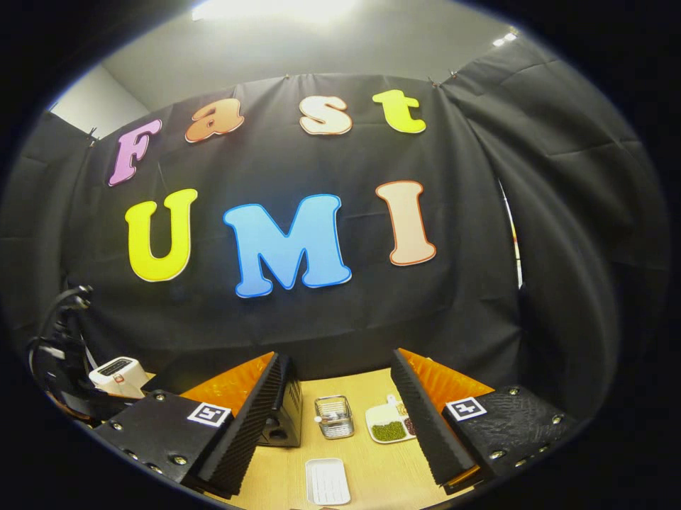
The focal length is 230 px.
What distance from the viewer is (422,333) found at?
0.694 metres

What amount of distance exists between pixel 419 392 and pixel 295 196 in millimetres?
652

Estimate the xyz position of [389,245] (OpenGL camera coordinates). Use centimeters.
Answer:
(15.4, 3.4, -69.4)

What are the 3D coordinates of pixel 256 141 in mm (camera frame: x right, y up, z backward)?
(-274, 434, -631)

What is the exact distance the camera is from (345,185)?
2.223ft

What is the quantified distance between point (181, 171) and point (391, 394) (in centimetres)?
101.4

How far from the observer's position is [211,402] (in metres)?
0.071

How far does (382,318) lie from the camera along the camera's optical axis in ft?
2.228

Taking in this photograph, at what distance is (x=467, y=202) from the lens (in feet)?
2.299

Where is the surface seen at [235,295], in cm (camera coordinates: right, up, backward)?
(-31.4, -13.8, -61.7)

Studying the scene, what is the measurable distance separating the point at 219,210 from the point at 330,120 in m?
0.521

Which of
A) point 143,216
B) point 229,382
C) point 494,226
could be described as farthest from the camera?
point 494,226

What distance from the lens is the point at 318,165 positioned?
665 mm

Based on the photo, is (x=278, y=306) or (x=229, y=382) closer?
(x=229, y=382)

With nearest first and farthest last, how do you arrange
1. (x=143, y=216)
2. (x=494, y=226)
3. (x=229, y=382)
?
(x=229, y=382), (x=143, y=216), (x=494, y=226)

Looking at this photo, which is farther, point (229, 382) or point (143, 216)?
point (143, 216)

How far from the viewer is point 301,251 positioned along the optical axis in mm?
654

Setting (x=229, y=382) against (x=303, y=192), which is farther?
(x=303, y=192)

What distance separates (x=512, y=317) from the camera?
24.89 inches

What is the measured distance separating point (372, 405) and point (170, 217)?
86.6cm

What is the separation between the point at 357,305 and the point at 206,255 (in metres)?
0.495

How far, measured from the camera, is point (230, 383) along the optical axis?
94 millimetres

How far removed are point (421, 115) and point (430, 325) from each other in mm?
929
